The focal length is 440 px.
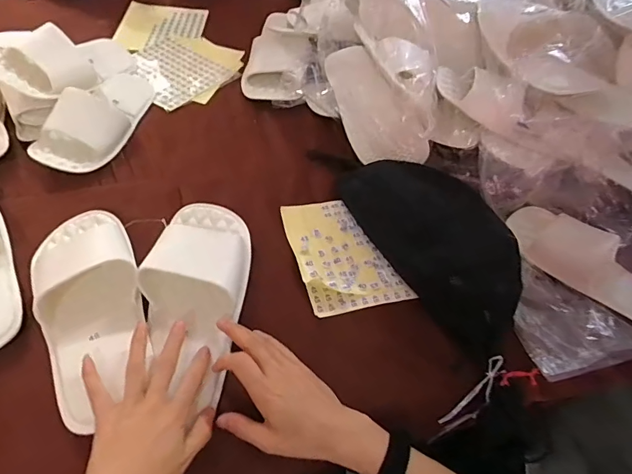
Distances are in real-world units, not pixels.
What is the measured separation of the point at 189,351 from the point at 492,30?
614 millimetres

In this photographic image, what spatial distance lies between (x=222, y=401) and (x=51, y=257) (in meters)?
0.270

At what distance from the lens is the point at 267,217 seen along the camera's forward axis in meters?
0.589

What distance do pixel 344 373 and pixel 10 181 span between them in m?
0.510

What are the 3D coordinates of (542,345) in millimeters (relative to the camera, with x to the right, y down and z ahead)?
(256, 122, 494)

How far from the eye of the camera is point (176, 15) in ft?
2.901

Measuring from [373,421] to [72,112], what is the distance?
1.868 feet

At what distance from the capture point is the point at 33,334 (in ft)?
1.505

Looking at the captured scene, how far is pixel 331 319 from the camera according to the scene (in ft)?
1.655

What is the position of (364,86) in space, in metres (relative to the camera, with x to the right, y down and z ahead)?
(0.071, -0.221, 0.642)

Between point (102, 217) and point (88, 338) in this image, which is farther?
point (102, 217)

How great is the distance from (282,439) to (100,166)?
0.454m

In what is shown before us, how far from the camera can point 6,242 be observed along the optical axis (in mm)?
537

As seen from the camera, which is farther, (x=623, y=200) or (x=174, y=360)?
(x=623, y=200)

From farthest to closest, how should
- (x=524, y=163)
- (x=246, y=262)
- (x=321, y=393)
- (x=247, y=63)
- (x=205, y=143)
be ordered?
(x=247, y=63), (x=205, y=143), (x=524, y=163), (x=246, y=262), (x=321, y=393)

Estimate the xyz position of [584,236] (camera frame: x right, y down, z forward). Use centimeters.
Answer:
(34.5, 0.0, 56.3)

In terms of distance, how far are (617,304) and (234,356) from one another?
0.456 metres

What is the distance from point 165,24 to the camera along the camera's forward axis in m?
0.861

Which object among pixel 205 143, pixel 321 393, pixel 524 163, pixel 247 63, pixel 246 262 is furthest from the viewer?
pixel 247 63

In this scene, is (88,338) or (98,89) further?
(98,89)

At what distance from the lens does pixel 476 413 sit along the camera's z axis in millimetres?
483

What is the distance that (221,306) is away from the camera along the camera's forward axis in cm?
47.9

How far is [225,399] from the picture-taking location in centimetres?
44.5
